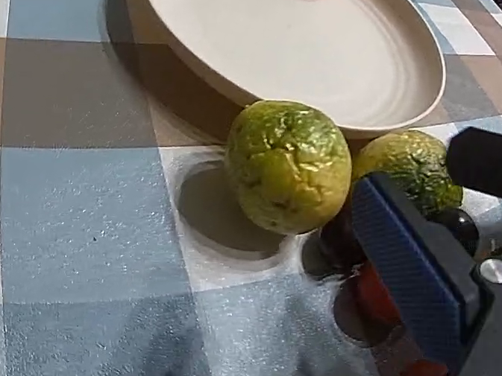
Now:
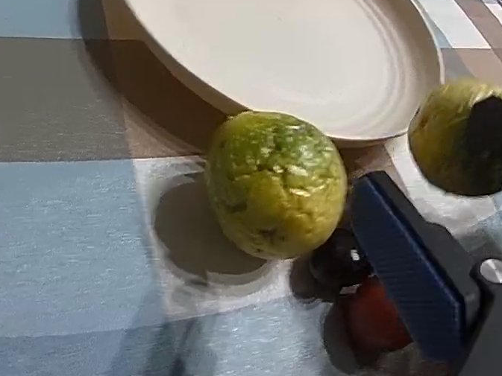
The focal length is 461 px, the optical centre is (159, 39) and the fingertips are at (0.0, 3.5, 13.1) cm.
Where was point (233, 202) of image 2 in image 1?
[249, 178]
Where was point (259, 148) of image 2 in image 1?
[272, 129]
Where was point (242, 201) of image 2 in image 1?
[257, 177]
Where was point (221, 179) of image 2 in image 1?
[238, 158]
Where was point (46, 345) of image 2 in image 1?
[76, 311]
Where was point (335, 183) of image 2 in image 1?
[341, 161]
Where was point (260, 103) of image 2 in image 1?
[274, 96]
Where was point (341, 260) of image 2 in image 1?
[349, 240]
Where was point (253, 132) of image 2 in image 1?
[267, 116]
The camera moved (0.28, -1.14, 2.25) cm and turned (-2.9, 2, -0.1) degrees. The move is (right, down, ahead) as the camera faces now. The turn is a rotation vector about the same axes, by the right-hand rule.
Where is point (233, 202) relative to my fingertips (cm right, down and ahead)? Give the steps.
Match in image 1: (249, 178)
Lens distortion: small
Corrected for the turn = (249, 178) rotated by (2.9, -2, 0.1) degrees = (231, 152)
Disparity in y = 152 - 202 = -50 px
Pixels from centre = 152 - 39 = 113 px
Depth = (focal length * move down - pixels from centre * move ahead) / disparity = (461 * (-1.14) - 113 * 2.25) / (-50) = (-525.54 - 254.25) / (-50) = -779.79 / (-50) = 15.6 cm
Right of the camera ~ 2.7 cm
Down from the camera ~ 5.8 cm
Offset = (right, down, depth) - fingertips = (2.7, 5.8, 15.6) - (0.0, 3.5, 13.1) = (2.7, 2.3, 2.5) cm
Between the fingers? no
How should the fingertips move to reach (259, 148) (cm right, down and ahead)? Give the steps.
Match in image 1: (272, 129)
Lens distortion: small
Corrected for the turn = (272, 129) rotated by (2.9, -2, 0.1) degrees = (254, 105)
Disparity in y = 105 - 148 = -43 px
Pixels from centre = 105 - 39 = 66 px
Depth = (focal length * move down - pixels from centre * move ahead) / disparity = (461 * (-1.14) - 66 * 2.25) / (-43) = (-525.54 - 148.5) / (-43) = -674.04 / (-43) = 15.7 cm
Right of the camera ~ 3.5 cm
Down from the camera ~ 3.9 cm
Offset = (right, down, depth) - fingertips = (3.5, 3.9, 15.7) - (0.0, 3.5, 13.1) = (3.5, 0.4, 2.6) cm
Between the fingers? no
